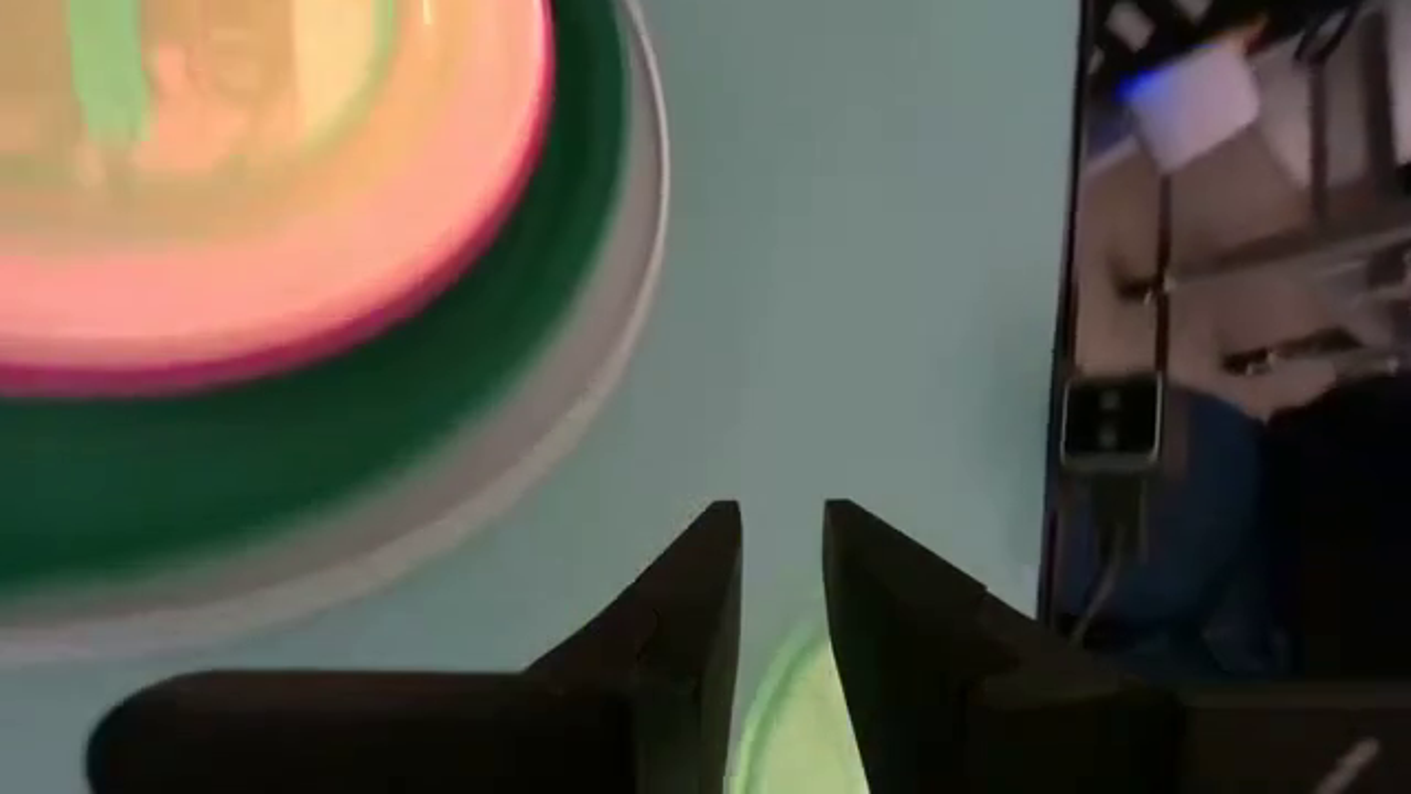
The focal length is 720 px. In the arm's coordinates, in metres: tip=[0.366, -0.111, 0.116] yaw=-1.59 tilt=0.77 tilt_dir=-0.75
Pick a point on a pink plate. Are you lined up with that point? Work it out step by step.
Pink plate: pixel (248, 210)
Where the gripper would land if lowered straight down: (534, 537)
Gap right in the picture ≈ -0.076 m
Gap up in the picture ≈ 0.070 m
Picture right, in the arm's axes = (cos(yaw), sin(yaw)) = (cos(-1.59), sin(-1.59)) = (-0.019, -1.000)
Picture up, in the arm's axes = (-sin(yaw), cos(yaw)) = (1.000, -0.019)
Move = gap right × picture right + gap up × picture up = -0.076 × (-0.019, -1.000) + 0.070 × (1.000, -0.019) = (0.071, 0.075) m
Target = tip + move = (0.366, -0.111) + (0.071, 0.075) = (0.437, -0.036) m
Length of the move = √(0.071² + 0.075²) = 0.103 m
Lined up (within 0.02 m)? 0.103 ≥ 0.02, so no
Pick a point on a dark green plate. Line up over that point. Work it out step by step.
Dark green plate: pixel (155, 484)
Where the gripper would land if lowered straight down: (534, 537)
Gap right in the picture ≈ -0.085 m
Gap up in the picture ≈ 0.009 m
Picture right, in the arm's axes = (cos(yaw), sin(yaw)) = (cos(-1.59), sin(-1.59)) = (-0.019, -1.000)
Picture up, in the arm's axes = (-sin(yaw), cos(yaw)) = (1.000, -0.019)
Move = gap right × picture right + gap up × picture up = -0.085 × (-0.019, -1.000) + 0.009 × (1.000, -0.019) = (0.011, 0.085) m
Target = tip + move = (0.366, -0.111) + (0.011, 0.085) = (0.377, -0.026) m
Length of the move = √(0.011² + 0.085²) = 0.086 m
Lined up before the move (within 0.02 m)? 0.086 ≥ 0.02, so no
